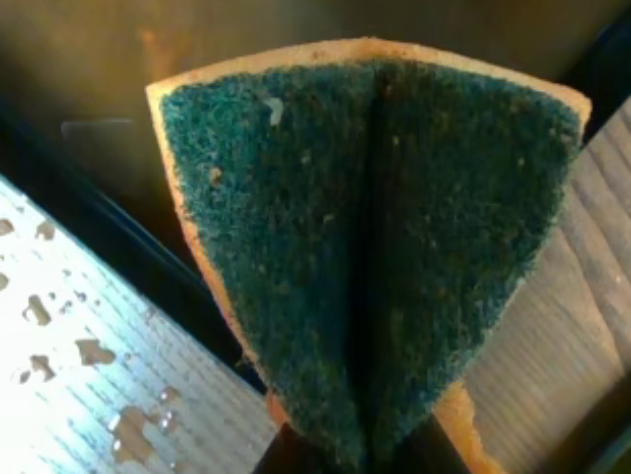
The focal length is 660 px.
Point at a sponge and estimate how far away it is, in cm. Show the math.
Position in the image: (369, 155)
Endpoints: (214, 293), (560, 200)
Size in pixels = sqrt((560 - 214)^2 + (293 - 200)^2) = 358 px
Real size ≈ 4.1 cm
Depth = focal length * real size / size in pixels = 660 * 4.1 / 358 = 7.6 cm
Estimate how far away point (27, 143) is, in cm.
20.0
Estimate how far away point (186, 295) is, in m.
0.205
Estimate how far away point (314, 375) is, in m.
0.074
